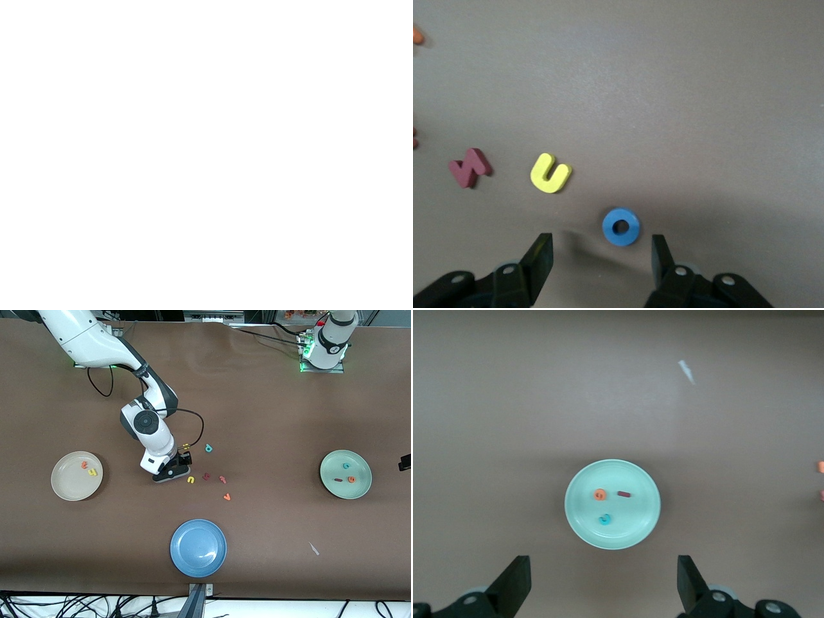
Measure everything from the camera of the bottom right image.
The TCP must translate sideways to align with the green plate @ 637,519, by 1.9 inches right.
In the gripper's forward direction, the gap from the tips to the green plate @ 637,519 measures 14.7 inches.
